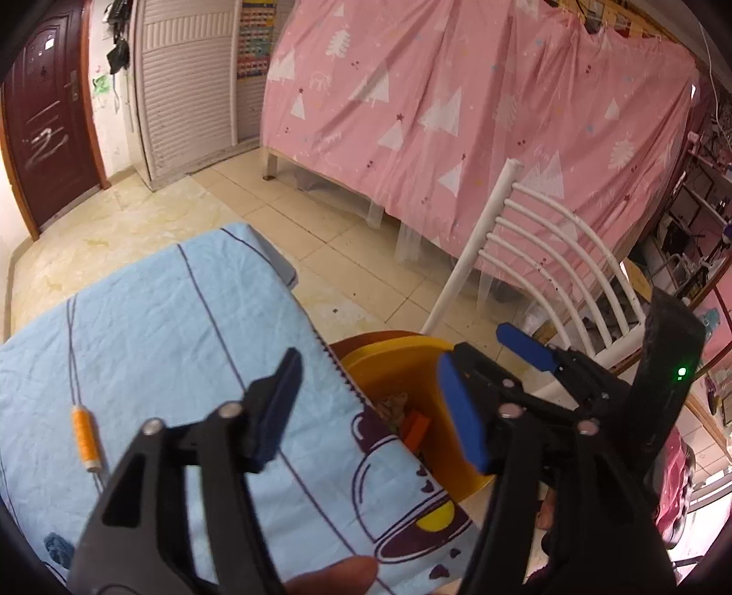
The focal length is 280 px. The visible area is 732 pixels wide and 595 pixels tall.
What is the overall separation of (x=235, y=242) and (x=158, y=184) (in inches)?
77.75

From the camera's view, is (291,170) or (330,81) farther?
(291,170)

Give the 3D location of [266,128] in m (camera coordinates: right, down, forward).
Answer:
(-0.646, -0.998, 1.460)

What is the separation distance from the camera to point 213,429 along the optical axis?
0.201 feet

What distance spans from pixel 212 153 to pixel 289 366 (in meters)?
2.322

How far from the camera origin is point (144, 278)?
0.226 meters

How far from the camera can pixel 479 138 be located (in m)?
0.943

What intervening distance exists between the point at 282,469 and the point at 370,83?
1.407m

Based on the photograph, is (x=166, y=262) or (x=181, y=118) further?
(x=181, y=118)

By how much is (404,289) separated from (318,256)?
1.454 feet

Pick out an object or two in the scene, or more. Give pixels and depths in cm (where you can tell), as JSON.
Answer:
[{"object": "orange spool", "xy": [86, 432]}, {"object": "bench", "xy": [150, 328], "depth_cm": 19.6}]

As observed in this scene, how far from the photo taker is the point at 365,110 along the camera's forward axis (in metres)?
1.138

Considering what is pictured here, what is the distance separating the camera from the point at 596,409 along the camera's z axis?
0.128m

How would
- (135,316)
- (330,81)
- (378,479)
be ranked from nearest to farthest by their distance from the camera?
(378,479)
(135,316)
(330,81)

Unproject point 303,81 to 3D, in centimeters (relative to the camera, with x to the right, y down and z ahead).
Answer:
(-35.6, -111.2, 117.7)

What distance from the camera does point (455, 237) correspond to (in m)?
1.180

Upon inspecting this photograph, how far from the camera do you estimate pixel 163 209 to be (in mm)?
1392

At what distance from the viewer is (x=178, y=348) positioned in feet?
0.634
